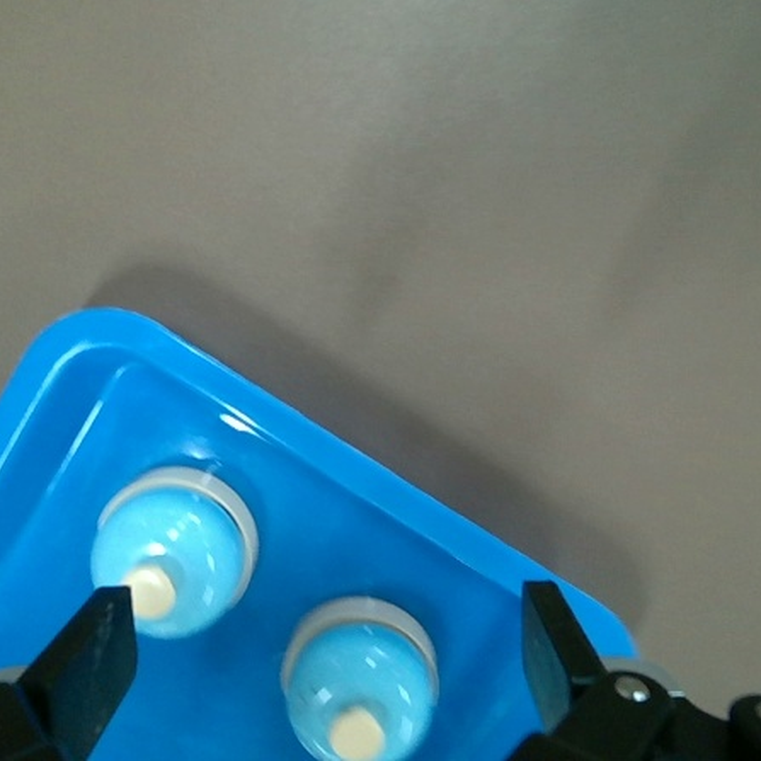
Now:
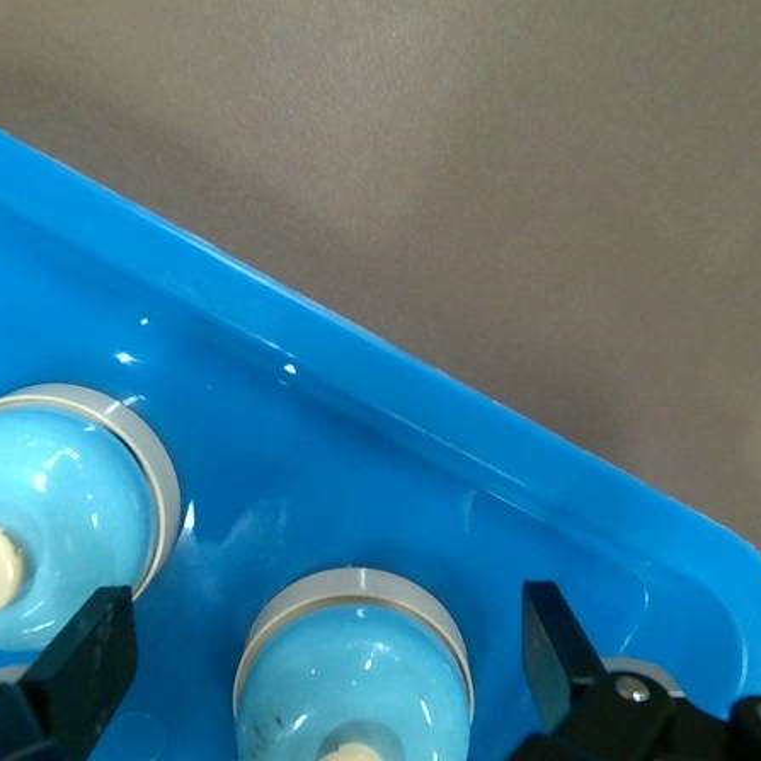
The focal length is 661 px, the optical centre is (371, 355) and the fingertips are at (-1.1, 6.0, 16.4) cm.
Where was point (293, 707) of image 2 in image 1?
[323, 684]
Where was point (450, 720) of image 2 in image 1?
[420, 701]
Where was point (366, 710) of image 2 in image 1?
[368, 691]
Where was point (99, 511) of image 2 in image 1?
[216, 557]
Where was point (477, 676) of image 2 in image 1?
[441, 673]
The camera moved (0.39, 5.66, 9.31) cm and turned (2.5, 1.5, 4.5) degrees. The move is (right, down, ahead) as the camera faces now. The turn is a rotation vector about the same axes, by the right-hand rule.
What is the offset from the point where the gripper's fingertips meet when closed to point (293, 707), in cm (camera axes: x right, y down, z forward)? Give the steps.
In image 1: (323, 684)
Lens distortion: small
Corrected for the turn = (323, 684) rotated by (-2.5, -1.5, -4.5) degrees = (332, 725)
Disparity in x = 332 - 293 = 39 px
Pixels from centre = 332 - 371 = -39 px
Depth = (focal length * move right - pixels from centre * move ahead) / disparity = (661 * 0.39 - (-39) * 9.31) / 39 = (257.79 - (-363.09)) / 39 = 620.88 / 39 = 15.9 cm
Right of the camera = (x - centre x) * depth / focal length = (293 - 371) * 15.9 / 661 = -1.9 cm
Down from the camera = (y - centre y) * depth / focal length = (707 - 355) * 15.9 / 661 = 8.5 cm
From the fingertips = (right, down, depth) - fingertips = (-1.9, 8.5, 15.9) - (-1.1, 6.0, 16.4) = (-0.8, 2.5, -0.5) cm
If I closed now, would that point be between the fingertips? no
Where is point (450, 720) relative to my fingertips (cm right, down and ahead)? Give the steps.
In image 1: (420, 701)
Lens distortion: small, but the parallax is too slight for a reliable depth
Depth by eye ≈ 15.9 cm
Right of the camera = (x - centre x) * depth / focal length = (450 - 371) * 15.9 / 661 = 1.9 cm
Down from the camera = (y - centre y) * depth / focal length = (720 - 355) * 15.9 / 661 = 8.8 cm
From the fingertips = (right, down, depth) - fingertips = (1.9, 8.8, 15.9) - (-1.1, 6.0, 16.4) = (3.0, 2.8, -0.5) cm
If I closed now, would that point be between the fingertips? no
